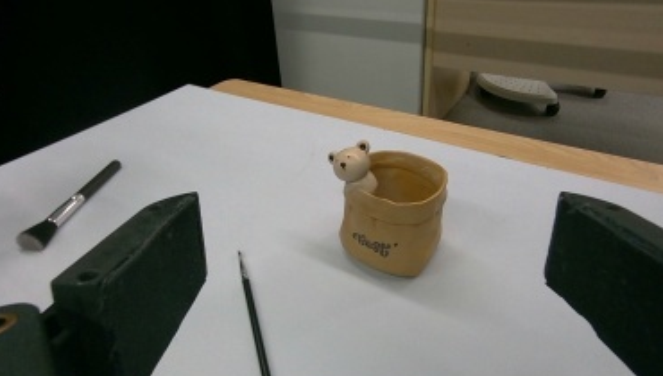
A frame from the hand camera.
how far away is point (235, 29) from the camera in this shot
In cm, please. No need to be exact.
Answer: It's 151 cm away.
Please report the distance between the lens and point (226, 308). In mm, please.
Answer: 301 mm or so.
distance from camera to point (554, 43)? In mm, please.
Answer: The camera is 1265 mm from point (554, 43).
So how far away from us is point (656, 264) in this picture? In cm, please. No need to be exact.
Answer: Its depth is about 7 cm.
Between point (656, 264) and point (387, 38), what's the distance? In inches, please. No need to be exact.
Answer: Just about 63 in.
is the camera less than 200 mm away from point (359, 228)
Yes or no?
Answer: no
